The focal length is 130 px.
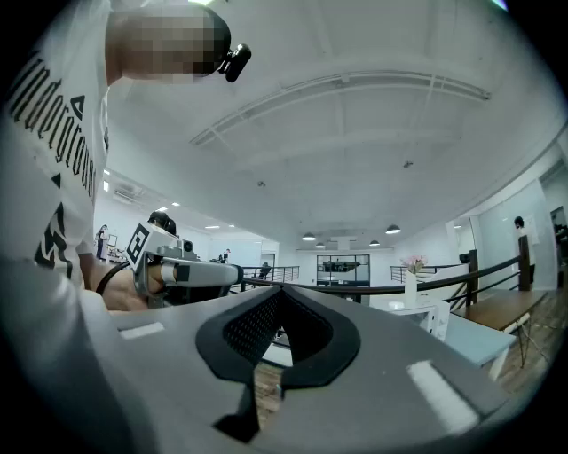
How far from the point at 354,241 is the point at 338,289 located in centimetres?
645.0

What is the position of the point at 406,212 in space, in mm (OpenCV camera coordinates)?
(4905, -425, 4340)

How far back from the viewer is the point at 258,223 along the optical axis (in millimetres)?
4516

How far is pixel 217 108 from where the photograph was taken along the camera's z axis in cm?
163.5

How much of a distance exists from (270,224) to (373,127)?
13.971 feet

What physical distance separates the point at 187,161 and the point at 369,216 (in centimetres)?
682.9

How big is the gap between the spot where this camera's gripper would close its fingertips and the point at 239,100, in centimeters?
244.9

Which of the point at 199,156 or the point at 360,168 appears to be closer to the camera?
the point at 199,156

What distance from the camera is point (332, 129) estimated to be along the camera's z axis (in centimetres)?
216.4

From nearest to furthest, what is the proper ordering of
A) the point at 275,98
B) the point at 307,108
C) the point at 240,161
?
the point at 275,98
the point at 307,108
the point at 240,161

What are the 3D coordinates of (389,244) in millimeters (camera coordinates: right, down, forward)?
(5573, 1145, 6077)

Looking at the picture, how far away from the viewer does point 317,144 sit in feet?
8.28

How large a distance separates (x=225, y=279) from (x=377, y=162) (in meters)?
3.87

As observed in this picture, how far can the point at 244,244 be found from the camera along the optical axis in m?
6.04

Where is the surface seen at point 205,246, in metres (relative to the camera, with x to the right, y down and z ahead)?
(-3.988, 1.171, 6.157)

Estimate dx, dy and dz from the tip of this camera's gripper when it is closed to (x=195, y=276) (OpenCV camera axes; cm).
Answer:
(-10.2, 1.3, 3.5)

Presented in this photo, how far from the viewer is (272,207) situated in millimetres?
5009

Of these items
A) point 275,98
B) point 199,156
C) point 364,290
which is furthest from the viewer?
point 199,156

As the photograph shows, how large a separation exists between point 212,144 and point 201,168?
568 mm

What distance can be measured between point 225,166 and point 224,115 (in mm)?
1448

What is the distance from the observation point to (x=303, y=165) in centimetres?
323.3

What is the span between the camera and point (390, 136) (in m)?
1.97

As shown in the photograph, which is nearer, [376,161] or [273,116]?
[273,116]

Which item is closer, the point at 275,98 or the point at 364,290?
the point at 364,290

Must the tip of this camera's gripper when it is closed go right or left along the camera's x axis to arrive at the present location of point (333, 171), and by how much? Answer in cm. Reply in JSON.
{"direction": "right", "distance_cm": 130.5}

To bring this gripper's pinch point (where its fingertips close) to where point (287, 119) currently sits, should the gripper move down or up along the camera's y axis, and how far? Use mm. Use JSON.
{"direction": "up", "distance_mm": 1905}

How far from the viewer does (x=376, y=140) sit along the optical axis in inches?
82.83
